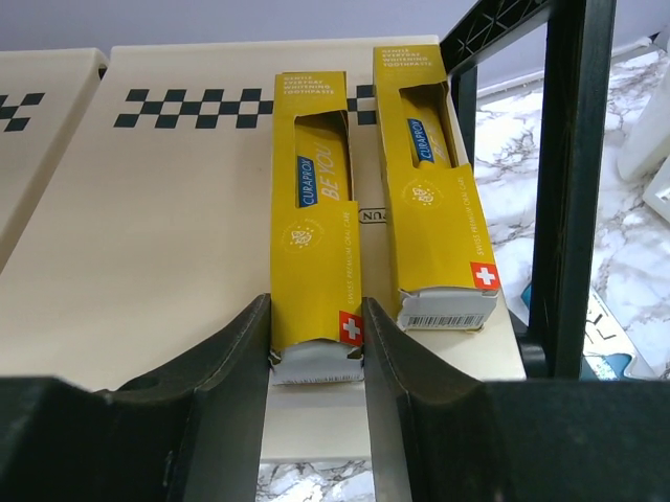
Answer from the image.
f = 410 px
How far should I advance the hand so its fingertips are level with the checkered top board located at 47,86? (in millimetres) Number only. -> 176
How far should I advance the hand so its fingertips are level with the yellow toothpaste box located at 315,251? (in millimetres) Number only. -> 15
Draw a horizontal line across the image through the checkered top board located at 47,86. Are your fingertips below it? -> yes
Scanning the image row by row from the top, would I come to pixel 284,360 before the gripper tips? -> no
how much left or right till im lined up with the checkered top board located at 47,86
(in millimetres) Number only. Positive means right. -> -185
